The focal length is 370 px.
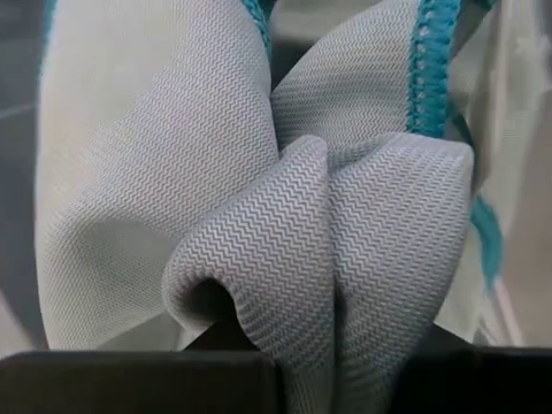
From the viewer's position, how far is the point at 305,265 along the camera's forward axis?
62mm

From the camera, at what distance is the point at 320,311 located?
0.062 metres

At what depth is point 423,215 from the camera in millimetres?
68

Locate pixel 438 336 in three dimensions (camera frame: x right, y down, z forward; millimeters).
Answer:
(27, 21, 62)

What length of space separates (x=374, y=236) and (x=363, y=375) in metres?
0.024

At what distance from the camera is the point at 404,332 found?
0.061 meters

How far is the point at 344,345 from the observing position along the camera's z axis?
0.212 feet

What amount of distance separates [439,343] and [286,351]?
0.024 m

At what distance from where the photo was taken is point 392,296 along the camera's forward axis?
6.4cm

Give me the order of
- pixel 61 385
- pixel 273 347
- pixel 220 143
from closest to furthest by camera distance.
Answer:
pixel 61 385 < pixel 273 347 < pixel 220 143

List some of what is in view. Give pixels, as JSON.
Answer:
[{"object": "light blue microfiber towel", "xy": [238, 173]}]

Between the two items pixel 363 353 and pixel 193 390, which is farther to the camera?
pixel 363 353

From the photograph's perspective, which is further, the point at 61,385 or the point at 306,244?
the point at 306,244

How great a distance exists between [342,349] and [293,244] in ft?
0.067

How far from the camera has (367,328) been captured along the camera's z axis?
0.204 feet

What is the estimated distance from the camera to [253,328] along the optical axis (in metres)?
0.060

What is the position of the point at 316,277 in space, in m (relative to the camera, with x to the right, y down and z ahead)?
(0.007, 0.012, 0.062)
